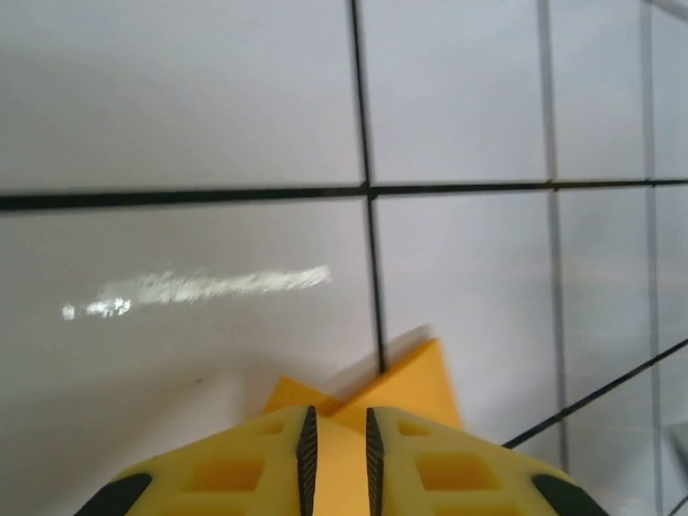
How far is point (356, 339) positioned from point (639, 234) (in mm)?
193

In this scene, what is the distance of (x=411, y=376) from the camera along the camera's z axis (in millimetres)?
137

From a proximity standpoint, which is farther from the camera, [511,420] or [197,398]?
[511,420]

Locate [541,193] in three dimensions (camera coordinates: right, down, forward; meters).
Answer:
(0.081, -0.026, 0.183)

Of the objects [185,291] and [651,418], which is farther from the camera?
[651,418]

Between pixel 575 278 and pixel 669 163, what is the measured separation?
0.405 feet

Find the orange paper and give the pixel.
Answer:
(417, 381)

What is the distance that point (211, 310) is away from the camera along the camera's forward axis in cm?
10.4

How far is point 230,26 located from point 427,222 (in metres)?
0.08

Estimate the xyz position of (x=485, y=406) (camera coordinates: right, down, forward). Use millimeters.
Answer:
(52, 55, 164)

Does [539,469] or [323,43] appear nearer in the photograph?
[539,469]

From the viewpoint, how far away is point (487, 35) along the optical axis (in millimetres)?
162

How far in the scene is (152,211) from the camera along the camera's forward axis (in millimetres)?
96

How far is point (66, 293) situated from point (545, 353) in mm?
175

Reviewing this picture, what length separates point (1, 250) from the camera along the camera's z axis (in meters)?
0.08

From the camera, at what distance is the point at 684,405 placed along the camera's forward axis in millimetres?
280

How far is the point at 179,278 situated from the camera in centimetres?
10.0

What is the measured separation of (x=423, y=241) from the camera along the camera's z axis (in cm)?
14.5
